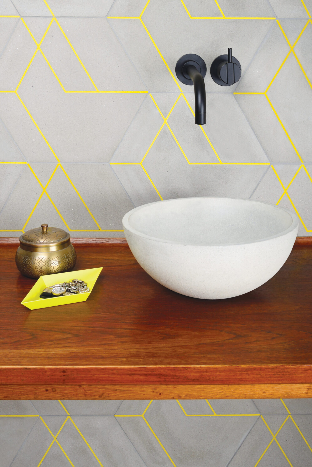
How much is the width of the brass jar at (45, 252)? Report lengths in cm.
about 12.2 cm
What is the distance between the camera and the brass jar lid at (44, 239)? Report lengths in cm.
about 114.4 cm
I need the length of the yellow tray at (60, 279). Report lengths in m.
about 0.175 m
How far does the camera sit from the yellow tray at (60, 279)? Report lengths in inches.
about 44.5 in
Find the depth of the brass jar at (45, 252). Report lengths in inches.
about 45.0 in
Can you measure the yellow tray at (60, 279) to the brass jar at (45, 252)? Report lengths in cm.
about 6.4 cm
